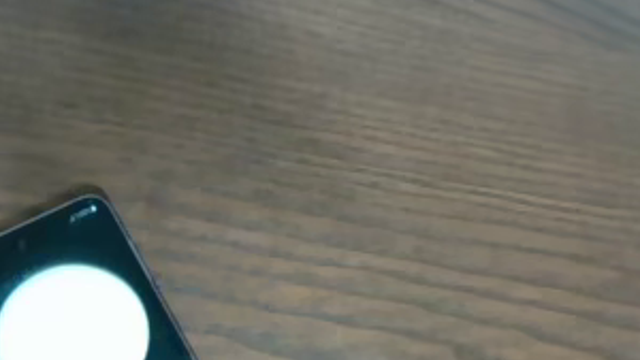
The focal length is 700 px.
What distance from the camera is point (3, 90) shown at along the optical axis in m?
0.29

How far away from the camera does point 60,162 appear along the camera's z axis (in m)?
0.29

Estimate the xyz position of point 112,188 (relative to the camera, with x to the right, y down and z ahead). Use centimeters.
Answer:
(-8.6, 0.4, 29.1)

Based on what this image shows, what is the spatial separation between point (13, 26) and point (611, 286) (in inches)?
12.63

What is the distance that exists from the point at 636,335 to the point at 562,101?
13.7 cm

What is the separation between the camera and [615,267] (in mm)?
377

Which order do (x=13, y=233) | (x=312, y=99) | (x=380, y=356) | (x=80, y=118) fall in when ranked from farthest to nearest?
(x=312, y=99)
(x=380, y=356)
(x=80, y=118)
(x=13, y=233)

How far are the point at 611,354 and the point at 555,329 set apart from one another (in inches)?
1.50

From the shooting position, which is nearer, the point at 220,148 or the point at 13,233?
the point at 13,233

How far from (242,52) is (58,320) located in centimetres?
14.5

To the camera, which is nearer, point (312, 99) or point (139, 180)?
point (139, 180)

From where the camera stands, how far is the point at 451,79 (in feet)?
1.21

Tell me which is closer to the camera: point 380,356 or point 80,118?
point 80,118

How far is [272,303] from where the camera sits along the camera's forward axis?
303mm

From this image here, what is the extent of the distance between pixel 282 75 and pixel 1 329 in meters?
0.16

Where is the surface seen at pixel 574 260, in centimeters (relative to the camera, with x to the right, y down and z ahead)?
(13.8, 4.4, 36.8)

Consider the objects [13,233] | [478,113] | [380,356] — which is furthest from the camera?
[478,113]

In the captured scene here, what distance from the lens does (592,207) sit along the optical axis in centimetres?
38.1

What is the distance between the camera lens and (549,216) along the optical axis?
0.37 metres

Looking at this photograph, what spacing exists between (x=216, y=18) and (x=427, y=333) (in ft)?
0.58

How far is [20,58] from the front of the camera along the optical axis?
0.29 m

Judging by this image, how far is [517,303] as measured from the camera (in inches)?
13.71

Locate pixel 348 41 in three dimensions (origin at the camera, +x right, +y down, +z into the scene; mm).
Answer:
(15, -69, 351)
